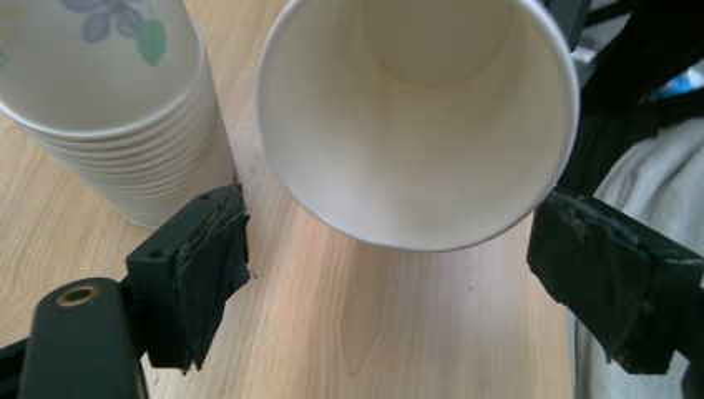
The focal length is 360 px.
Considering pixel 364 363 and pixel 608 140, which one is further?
pixel 608 140

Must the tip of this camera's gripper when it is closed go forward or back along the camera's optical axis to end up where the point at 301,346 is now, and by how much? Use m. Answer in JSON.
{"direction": "forward", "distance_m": 0.079}

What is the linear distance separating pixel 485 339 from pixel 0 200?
28.1 cm

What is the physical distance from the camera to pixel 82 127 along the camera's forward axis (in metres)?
0.116

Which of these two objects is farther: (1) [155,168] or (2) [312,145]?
(1) [155,168]

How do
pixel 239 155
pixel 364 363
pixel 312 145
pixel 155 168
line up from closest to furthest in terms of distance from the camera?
pixel 312 145, pixel 155 168, pixel 364 363, pixel 239 155

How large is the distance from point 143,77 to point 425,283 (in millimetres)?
174

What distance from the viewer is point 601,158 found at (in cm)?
26.9

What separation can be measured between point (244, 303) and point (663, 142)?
294mm

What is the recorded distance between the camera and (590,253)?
81mm

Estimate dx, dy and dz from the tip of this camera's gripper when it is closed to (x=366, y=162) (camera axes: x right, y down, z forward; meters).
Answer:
(-0.005, -0.014, 0.005)

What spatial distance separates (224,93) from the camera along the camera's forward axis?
0.246 m

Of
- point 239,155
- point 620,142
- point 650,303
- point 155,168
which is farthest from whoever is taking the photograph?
point 620,142

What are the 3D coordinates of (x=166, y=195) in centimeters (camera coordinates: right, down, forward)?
(-8.6, -0.2, 16.7)

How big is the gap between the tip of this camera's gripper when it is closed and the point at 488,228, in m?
0.032

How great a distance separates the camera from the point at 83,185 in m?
0.205

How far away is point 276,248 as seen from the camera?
0.686ft

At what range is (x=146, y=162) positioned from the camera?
140mm

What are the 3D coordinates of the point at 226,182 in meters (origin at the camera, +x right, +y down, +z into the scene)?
(-0.072, -0.010, 0.206)

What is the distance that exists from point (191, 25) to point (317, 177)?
81 millimetres

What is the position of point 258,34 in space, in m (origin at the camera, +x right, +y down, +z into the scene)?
(-0.071, -0.125, 0.272)

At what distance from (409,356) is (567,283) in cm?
12.8

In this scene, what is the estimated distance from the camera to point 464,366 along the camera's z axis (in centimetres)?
19.9

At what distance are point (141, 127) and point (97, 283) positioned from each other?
0.076 metres

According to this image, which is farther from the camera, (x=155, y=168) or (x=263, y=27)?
(x=263, y=27)

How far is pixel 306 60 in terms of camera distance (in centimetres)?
9.7

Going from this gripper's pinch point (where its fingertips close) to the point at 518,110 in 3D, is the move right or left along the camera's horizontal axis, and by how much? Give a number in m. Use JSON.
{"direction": "right", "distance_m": 0.037}
